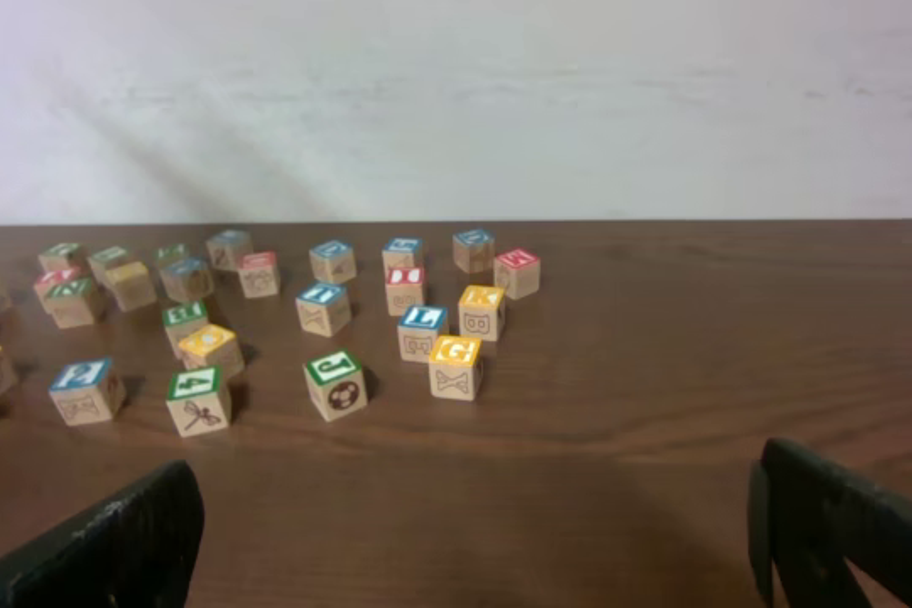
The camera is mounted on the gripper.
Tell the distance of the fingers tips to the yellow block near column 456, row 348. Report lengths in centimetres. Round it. 26
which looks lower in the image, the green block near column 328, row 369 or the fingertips the fingertips
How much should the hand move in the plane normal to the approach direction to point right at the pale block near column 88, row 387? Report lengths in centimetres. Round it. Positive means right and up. (-24, -12)
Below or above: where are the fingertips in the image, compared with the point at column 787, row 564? above
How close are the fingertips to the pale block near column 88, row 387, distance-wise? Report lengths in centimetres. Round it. 34
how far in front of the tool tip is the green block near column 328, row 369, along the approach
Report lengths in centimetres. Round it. 23
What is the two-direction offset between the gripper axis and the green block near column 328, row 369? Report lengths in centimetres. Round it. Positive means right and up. (-9, -11)
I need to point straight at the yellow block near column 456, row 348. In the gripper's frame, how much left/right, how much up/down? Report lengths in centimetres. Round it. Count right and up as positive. (-1, -11)
